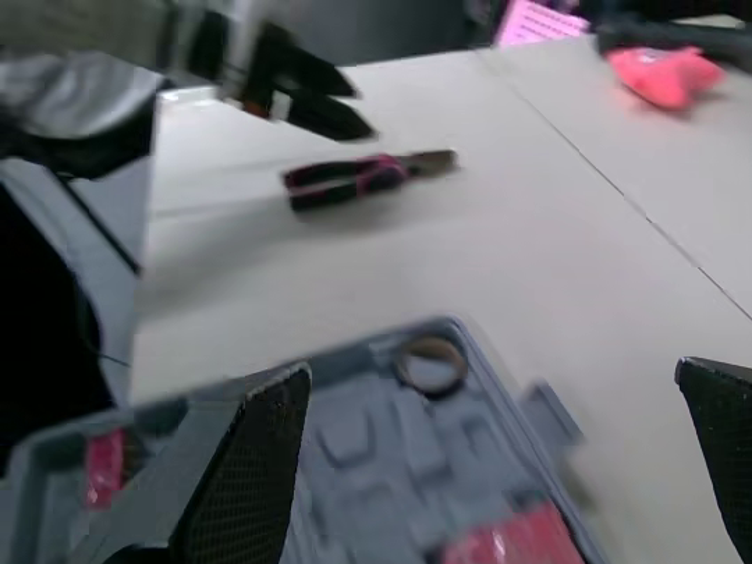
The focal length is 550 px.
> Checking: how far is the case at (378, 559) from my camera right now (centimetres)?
24
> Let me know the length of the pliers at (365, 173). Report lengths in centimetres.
15
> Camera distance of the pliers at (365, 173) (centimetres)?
47
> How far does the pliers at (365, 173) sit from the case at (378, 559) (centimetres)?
33
